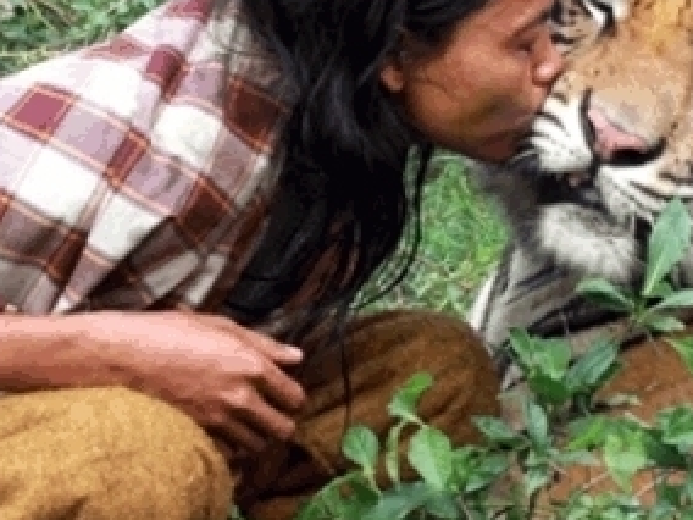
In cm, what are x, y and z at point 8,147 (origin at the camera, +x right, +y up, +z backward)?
(-36, 12, -273)

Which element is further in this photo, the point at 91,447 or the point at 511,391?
the point at 511,391

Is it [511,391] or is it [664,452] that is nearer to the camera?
[664,452]

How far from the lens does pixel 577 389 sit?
2.78 m

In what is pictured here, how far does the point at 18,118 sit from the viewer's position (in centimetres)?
275

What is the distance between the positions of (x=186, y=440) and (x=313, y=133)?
14.1 inches

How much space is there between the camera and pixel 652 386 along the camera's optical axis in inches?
125

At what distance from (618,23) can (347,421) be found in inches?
23.9

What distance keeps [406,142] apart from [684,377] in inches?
22.5

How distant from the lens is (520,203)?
10.3ft

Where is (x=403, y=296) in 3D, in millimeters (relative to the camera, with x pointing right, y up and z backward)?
(100, -64, -4479)

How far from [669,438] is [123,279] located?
64cm

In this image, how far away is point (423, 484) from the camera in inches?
107

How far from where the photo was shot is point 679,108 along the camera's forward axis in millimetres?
3126

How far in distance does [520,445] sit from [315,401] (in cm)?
39

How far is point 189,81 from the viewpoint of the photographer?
2.81m

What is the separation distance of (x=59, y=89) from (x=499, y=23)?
0.48 metres

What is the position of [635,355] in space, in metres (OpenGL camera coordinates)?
(0.36, -0.12, -3.21)

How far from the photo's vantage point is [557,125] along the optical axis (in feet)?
9.94

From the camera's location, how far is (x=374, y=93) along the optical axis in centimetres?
276
